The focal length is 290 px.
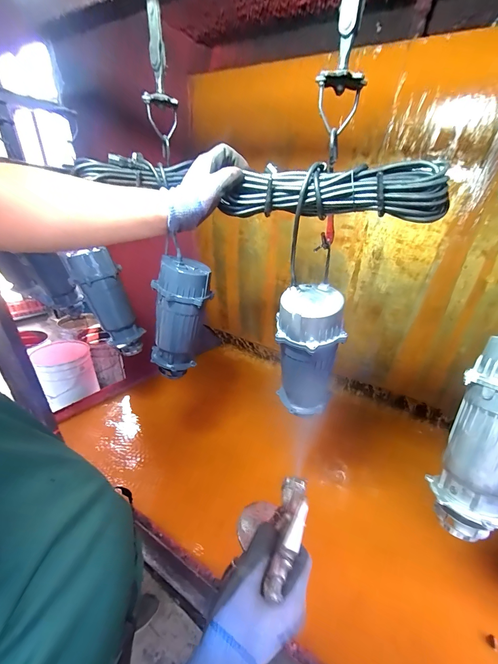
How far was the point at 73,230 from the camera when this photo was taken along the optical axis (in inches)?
17.93

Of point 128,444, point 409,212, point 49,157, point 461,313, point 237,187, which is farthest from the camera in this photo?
point 49,157

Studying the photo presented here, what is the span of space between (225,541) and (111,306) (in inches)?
37.82

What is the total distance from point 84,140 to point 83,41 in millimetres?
317

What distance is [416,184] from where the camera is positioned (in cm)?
44.0

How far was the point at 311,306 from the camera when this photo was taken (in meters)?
0.59

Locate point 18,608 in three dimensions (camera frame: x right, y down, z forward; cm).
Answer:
(-16.7, 20.2, 18.4)

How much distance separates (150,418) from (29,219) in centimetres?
129.5

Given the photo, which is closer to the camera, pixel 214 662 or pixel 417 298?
pixel 214 662

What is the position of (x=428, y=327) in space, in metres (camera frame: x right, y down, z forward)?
(0.757, -0.001, 1.175)

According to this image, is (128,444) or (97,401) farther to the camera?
(97,401)

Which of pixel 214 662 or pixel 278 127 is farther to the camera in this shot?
pixel 278 127

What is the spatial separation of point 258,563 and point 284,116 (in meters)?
1.70

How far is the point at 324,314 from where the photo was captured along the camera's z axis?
1.896 feet

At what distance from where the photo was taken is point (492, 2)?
1037 millimetres

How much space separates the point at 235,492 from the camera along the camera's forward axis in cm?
118.1

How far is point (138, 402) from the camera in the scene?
1.60 metres

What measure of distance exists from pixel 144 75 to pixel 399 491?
6.363 feet

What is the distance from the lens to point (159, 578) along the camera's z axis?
108.2cm

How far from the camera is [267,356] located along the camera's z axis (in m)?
1.86

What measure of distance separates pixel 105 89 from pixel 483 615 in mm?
2303

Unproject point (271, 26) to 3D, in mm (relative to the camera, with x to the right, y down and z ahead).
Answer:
(101, -1155, 1353)

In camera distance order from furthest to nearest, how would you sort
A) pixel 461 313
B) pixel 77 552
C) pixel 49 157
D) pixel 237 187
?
1. pixel 49 157
2. pixel 461 313
3. pixel 237 187
4. pixel 77 552
